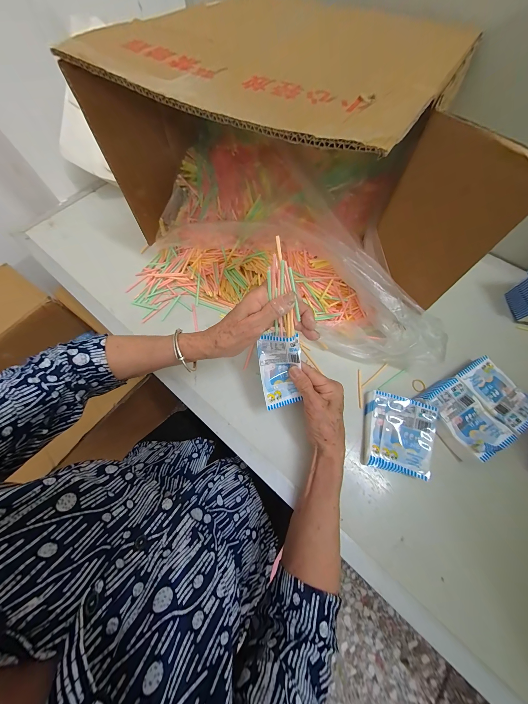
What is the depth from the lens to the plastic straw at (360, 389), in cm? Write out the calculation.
Edge pixels: (359, 369), (360, 408)
Actual span across the line of sight ~ 6.5 cm
Span in pixels = sqrt((360 - 359)**2 + (408 - 369)**2) = 39 px
Focal length ~ 230 px
Depth = focal length * actual span / span in pixels = 230 * 6.5 / 39 = 38.3 cm
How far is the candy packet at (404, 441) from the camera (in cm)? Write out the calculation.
Edge pixels: (401, 396), (391, 472)
Actual span across the line of sight ~ 11.3 cm
Span in pixels = sqrt((401 - 391)**2 + (472 - 396)**2) = 77 px
Depth = focal length * actual span / span in pixels = 230 * 11.3 / 77 = 33.8 cm
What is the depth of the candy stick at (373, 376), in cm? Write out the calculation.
Edge pixels: (361, 386), (387, 365)
Actual span across the line of sight ~ 5.6 cm
Span in pixels = sqrt((387 - 361)**2 + (386 - 365)**2) = 33 px
Depth = focal length * actual span / span in pixels = 230 * 5.6 / 33 = 39.0 cm
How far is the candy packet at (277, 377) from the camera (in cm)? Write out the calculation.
Edge pixels: (271, 332), (279, 407)
Actual span across the line of sight ~ 10.4 cm
Span in pixels = sqrt((279 - 271)**2 + (407 - 332)**2) = 75 px
Depth = focal length * actual span / span in pixels = 230 * 10.4 / 75 = 31.9 cm
